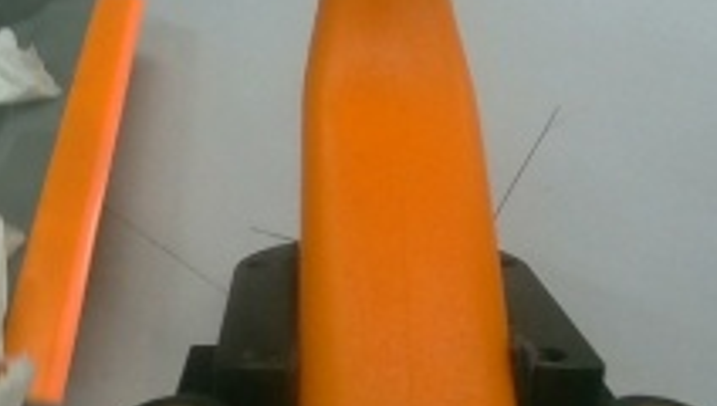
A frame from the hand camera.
If you measured from the camera, would the spot at pixel (x=109, y=241) or the spot at pixel (x=536, y=15) be closer?

The spot at pixel (x=109, y=241)

Let me check the distance from the spot at pixel (x=109, y=241) to the spot at pixel (x=120, y=285).

19 mm

How far does the spot at pixel (x=549, y=336) lie from the point of view of this shot?

84 mm

Estimate the distance from the camera to the spot at pixel (x=120, y=285).

223 mm

The spot at pixel (x=120, y=255) — depth?

231 mm

What is the Euclidean distance between the spot at pixel (x=515, y=93) and the spot at pixel (x=536, y=15)?

43 mm

